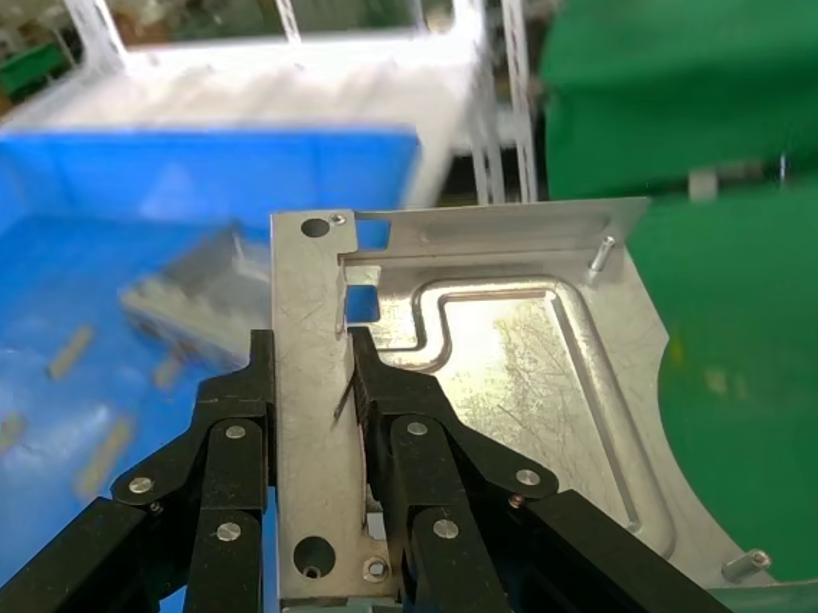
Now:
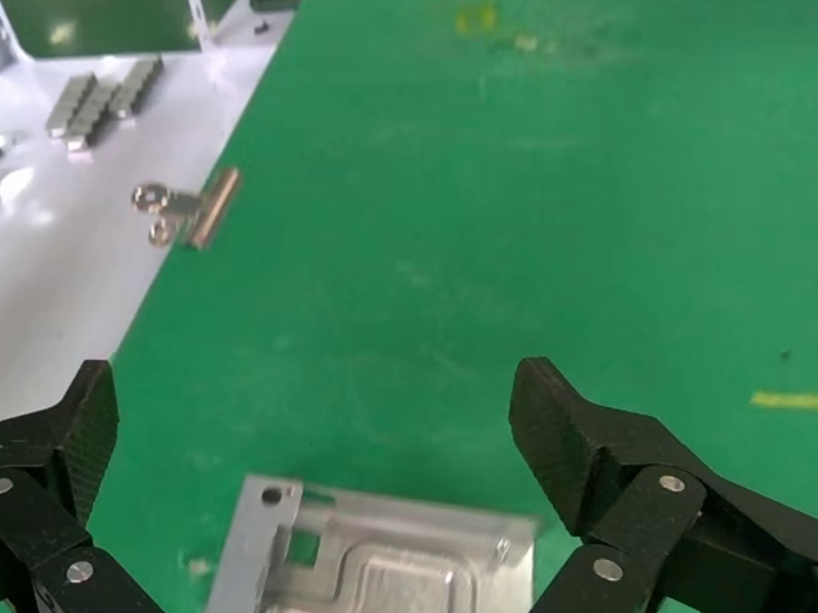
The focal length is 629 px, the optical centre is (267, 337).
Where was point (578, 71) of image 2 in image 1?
[810, 425]
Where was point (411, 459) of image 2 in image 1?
out of view
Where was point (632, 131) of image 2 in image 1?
out of view
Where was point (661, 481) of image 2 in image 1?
on the gripper
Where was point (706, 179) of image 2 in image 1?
out of view
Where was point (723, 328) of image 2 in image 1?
out of view
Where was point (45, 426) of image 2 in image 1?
on the gripper
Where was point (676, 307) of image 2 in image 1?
out of view
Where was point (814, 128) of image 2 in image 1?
out of view
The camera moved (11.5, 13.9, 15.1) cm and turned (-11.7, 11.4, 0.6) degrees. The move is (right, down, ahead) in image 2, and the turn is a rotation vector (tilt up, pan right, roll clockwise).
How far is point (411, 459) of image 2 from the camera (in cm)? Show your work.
Same point in image 1: out of view, so can't triangulate
Depth ≈ 26.8 cm
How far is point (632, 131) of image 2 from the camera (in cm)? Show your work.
Same point in image 1: out of view, so can't triangulate
Depth ≈ 38.0 cm
